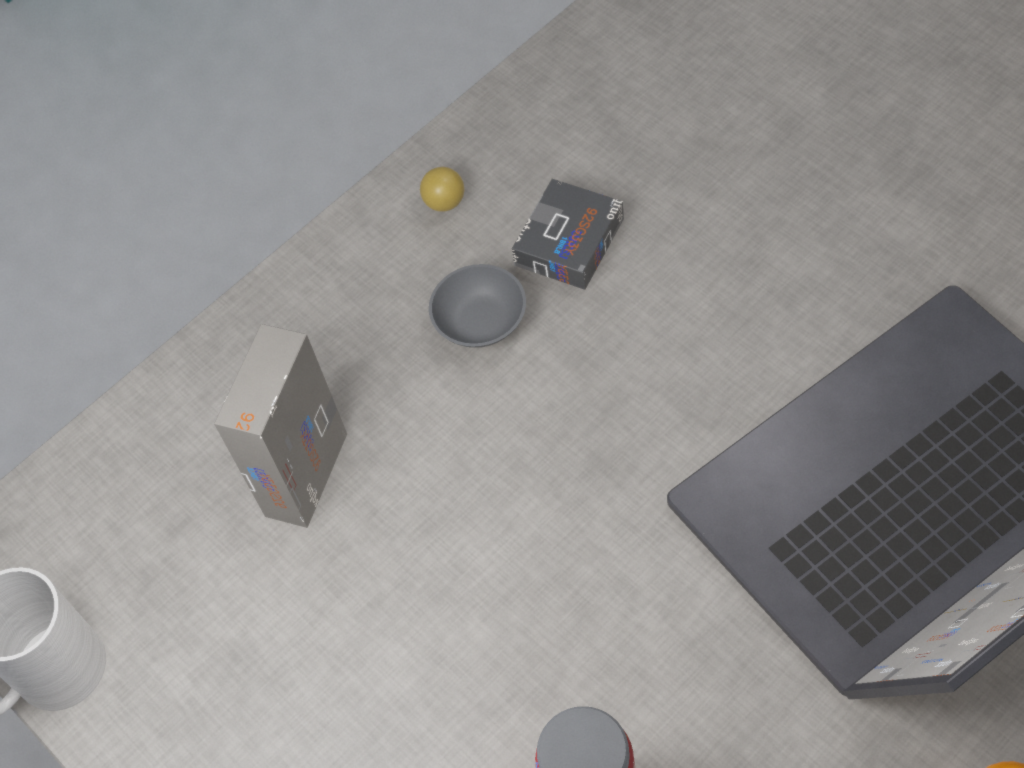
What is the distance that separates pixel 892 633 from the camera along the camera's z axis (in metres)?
1.259

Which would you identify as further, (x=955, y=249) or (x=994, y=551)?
(x=955, y=249)

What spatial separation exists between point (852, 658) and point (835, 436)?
0.199 meters

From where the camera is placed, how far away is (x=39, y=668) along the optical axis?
1243 millimetres

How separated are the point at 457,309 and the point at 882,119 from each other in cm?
45.3

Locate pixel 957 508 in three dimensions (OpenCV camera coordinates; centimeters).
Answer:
(36.6, 10.2, 130.6)

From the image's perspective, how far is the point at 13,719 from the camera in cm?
205.7

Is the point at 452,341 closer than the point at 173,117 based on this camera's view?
Yes

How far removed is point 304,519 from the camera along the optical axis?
1363 millimetres

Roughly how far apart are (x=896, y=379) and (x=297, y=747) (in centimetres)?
59.3

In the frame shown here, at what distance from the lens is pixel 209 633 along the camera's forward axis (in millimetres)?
1335

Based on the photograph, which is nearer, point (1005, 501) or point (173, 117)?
point (1005, 501)

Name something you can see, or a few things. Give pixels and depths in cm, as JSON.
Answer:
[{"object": "bowl", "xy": [477, 305], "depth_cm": 147.0}, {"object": "box", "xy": [568, 233], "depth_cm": 147.0}]

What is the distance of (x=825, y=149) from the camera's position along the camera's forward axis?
1.524 metres

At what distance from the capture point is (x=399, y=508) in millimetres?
1376

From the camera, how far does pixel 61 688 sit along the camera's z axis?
1283mm

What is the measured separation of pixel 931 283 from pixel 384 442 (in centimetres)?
51.2

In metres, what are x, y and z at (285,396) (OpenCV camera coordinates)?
(-0.180, 0.010, 1.263)
